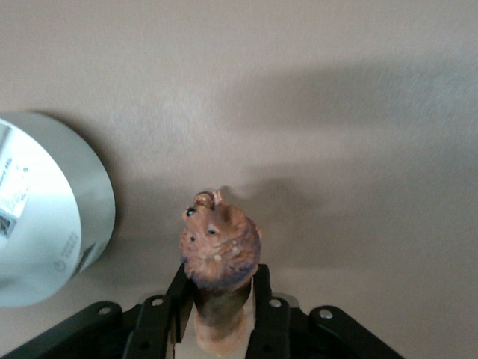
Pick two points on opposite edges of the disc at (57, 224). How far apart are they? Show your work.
Actual span ≈ 10.0 cm
Endpoints: (57, 121), (57, 290)
Span in pixels = 290 − 121 = 169 px
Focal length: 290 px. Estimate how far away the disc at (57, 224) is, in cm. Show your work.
Depth = focal length × actual span / span in pixels = 290 × 10.0 / 169 = 17.2 cm
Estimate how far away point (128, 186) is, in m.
0.188
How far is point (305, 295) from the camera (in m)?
0.194
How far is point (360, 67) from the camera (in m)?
0.158
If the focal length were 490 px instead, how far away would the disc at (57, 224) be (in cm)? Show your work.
Depth = focal length × actual span / span in pixels = 490 × 10.0 / 169 = 29.0 cm
